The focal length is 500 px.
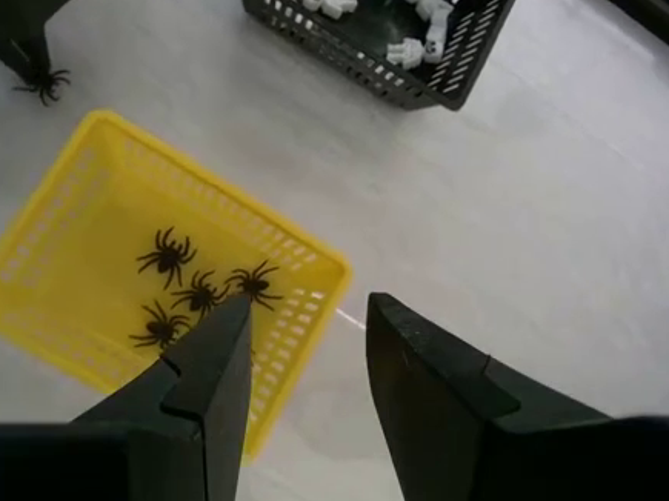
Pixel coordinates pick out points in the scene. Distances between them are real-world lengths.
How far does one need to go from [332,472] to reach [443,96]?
235 millimetres

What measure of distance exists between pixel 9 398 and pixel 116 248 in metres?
0.099

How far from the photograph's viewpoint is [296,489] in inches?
11.68

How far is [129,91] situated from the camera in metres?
0.288

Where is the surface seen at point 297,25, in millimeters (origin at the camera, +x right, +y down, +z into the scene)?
(-22, -133, 291)

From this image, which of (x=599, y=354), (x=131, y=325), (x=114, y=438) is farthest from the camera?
(x=599, y=354)

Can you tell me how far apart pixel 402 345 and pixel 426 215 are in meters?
0.261

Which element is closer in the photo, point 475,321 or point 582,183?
point 475,321

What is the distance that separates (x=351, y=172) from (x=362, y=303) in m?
0.084

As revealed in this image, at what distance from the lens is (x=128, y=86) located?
28.8cm

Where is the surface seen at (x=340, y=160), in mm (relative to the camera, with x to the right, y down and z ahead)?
(3, -58, 325)

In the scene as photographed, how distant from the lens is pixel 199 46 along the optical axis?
30.4 centimetres

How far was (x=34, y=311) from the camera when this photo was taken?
24.8 centimetres

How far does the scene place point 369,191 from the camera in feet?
1.082

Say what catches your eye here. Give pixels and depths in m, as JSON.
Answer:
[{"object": "slotted yellow basket", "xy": [60, 295], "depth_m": 0.261}, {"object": "black basket", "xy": [459, 48], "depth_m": 0.330}]

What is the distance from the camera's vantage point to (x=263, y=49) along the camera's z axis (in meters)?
0.317

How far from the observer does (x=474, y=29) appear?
32.6 centimetres

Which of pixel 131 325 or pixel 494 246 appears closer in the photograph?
pixel 131 325
